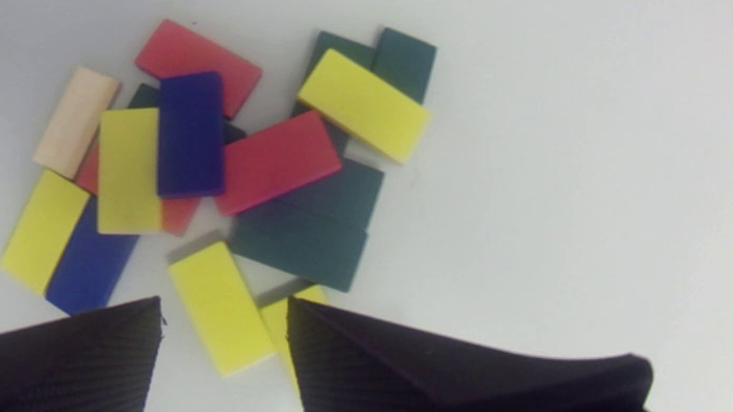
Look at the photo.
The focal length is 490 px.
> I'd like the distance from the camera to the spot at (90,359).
I'd say 7.9 centimetres.
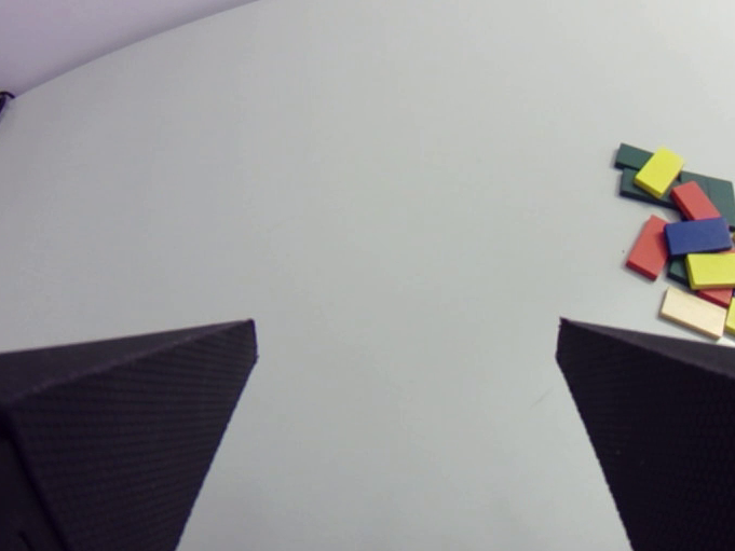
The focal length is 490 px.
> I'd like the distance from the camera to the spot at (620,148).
I'd say 29.6 centimetres.
